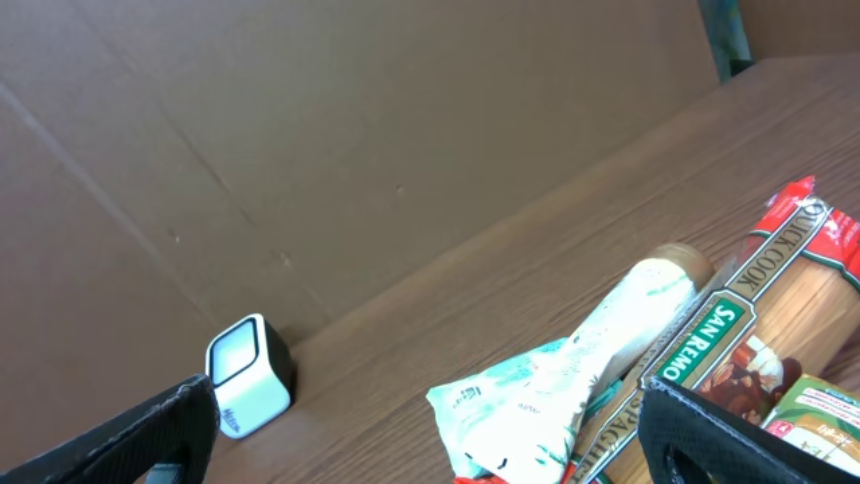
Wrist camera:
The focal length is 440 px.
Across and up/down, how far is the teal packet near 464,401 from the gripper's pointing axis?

To line the gripper up with the teal packet near 464,401 in its own frame, it should move 26 mm to the right and 164 mm down.

